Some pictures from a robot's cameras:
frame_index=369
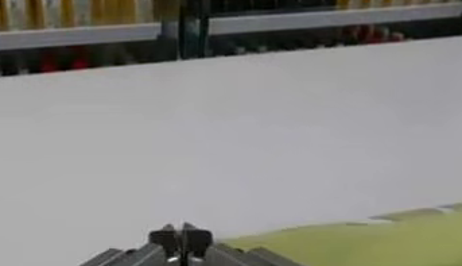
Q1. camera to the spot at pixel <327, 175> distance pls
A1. ~38.0 cm.

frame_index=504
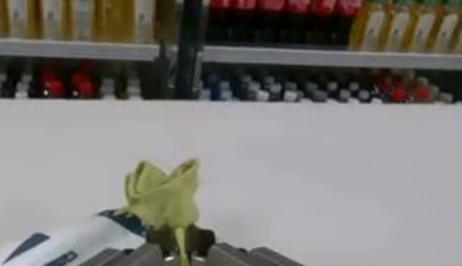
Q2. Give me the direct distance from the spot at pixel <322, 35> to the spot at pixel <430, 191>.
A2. ~78.9 cm.

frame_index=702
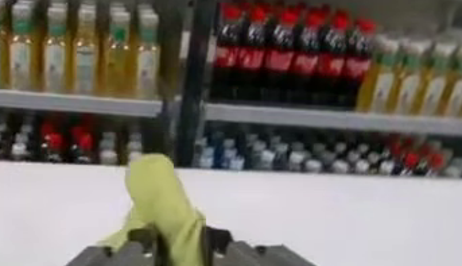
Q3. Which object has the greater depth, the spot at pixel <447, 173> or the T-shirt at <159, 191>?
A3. The spot at pixel <447, 173>.

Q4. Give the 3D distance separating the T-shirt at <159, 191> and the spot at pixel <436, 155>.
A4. ~130.3 cm.

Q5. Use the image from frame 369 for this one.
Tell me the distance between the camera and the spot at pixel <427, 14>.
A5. ~142.9 cm.

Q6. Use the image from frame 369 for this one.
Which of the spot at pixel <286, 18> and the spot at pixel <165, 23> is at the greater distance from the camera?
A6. The spot at pixel <286, 18>.

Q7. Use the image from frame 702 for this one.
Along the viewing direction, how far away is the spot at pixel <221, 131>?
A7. ~136.0 cm.

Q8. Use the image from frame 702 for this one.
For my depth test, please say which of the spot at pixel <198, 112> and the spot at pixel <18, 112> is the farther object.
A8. The spot at pixel <18, 112>.

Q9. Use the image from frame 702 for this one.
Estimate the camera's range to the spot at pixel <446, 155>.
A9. ~151.6 cm.

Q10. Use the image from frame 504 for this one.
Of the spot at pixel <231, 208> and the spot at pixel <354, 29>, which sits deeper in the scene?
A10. The spot at pixel <354, 29>.

